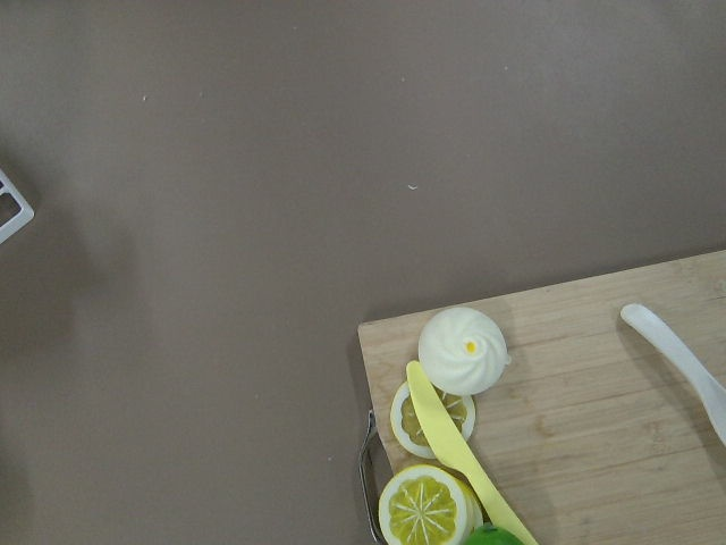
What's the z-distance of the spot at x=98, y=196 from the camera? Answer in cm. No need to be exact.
It's roughly 37 cm from the lens.
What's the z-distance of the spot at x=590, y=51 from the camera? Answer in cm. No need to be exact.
It's roughly 39 cm from the lens.
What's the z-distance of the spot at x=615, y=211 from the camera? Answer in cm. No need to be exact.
It's roughly 37 cm from the lens.
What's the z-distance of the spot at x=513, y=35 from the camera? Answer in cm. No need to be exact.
It's roughly 39 cm from the lens.
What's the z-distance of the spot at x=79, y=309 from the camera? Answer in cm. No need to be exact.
It's roughly 36 cm from the lens.
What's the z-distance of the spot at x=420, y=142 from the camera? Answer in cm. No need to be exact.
It's roughly 38 cm from the lens.
